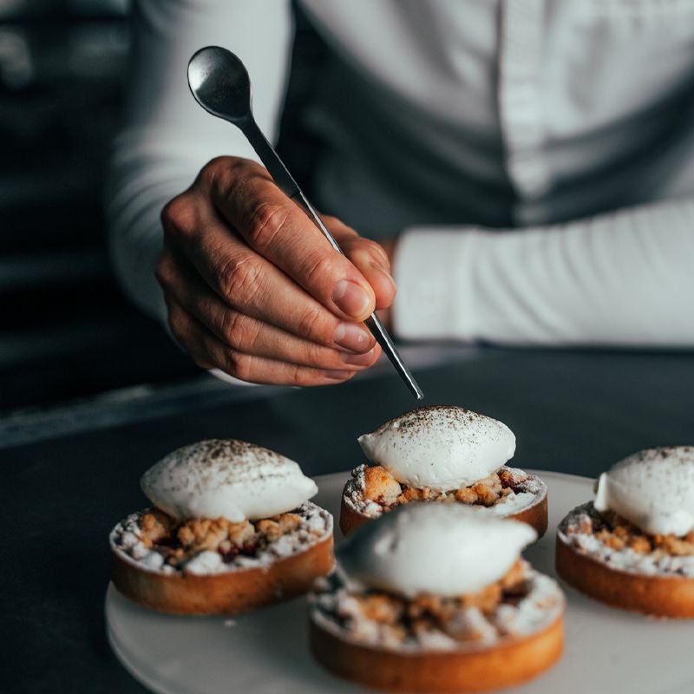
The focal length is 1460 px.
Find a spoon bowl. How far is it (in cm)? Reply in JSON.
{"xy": [220, 83], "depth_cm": 63.0}
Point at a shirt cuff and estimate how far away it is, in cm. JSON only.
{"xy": [434, 284], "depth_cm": 85.3}
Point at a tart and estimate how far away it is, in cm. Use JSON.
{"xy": [222, 532], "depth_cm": 50.9}
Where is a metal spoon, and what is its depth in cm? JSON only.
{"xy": [235, 108], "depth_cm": 62.4}
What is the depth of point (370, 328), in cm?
61.9
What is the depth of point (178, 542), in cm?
51.9
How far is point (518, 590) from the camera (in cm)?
47.9
